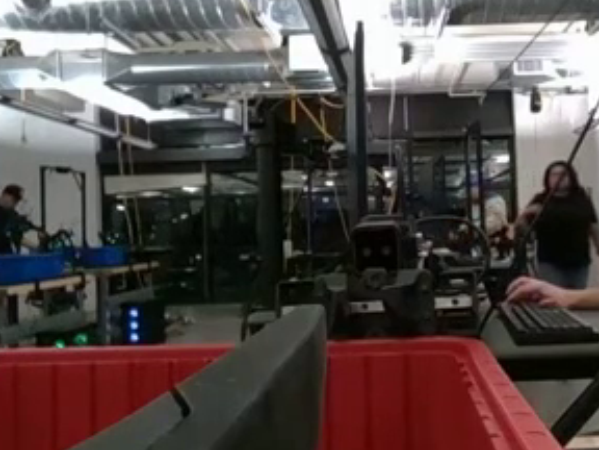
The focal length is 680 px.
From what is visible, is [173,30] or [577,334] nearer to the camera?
[577,334]

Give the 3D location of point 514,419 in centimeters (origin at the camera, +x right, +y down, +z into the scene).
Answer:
(10.0, 9.1, 30.4)

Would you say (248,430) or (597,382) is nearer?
(248,430)

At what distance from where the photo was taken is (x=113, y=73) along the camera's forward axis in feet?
19.18

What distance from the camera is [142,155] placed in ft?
21.91

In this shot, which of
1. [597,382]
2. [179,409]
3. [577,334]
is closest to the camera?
[179,409]

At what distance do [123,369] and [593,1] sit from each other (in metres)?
4.48

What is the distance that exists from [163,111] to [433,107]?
8.219ft

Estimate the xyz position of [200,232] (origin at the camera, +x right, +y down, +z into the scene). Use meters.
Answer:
(-0.901, 0.065, 6.603)

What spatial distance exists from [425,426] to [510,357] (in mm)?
709

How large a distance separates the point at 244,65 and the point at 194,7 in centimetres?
107.2

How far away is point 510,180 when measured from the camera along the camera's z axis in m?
5.96

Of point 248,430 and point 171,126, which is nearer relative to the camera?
point 248,430

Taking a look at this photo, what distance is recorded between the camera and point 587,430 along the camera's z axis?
89.7 centimetres

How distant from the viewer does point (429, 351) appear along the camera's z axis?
1.793 feet

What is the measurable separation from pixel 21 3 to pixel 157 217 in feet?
8.00

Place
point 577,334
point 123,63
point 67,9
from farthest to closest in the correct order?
point 123,63 → point 67,9 → point 577,334

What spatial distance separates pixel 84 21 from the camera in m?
4.88

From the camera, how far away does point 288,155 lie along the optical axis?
56.18 inches

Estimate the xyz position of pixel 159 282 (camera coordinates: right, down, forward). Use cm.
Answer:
(-127.0, 52.8, 656.6)

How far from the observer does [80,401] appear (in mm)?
591

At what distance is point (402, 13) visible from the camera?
173.09 inches

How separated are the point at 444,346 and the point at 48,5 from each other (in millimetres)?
4787
